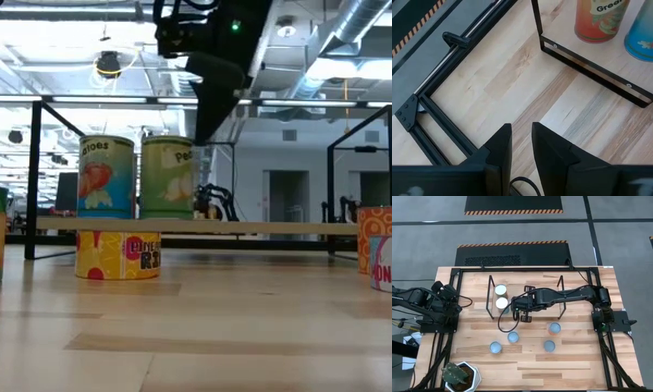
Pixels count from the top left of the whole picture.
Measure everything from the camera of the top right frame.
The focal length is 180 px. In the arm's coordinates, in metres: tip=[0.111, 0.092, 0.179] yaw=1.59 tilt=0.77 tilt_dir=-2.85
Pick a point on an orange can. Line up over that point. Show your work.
Orange can: at (598, 19)
Going straight down, the gripper lands at: (542, 155)
Offset right in the picture ~ 0.094 m
Offset up in the picture ~ 0.164 m
Picture right, in the arm's axes = (cos(yaw), sin(yaw)) = (cos(1.59), sin(1.59)) = (-0.019, 1.000)
Picture up, in the arm's axes = (-sin(yaw), cos(yaw)) = (-1.000, -0.019)
Move = offset right * picture right + offset up * picture up = 0.094 * (-0.019, 1.000) + 0.164 * (-1.000, -0.019) = (-0.166, 0.091) m
New position = tip + move = (0.111, 0.092) + (-0.166, 0.091) = (-0.055, 0.183) m
Distance to move = sqrt((-0.166)**2 + 0.091**2) = 0.189 m
Lined up to begin with (within 0.02 m)? 0.189 >= 0.02, so no
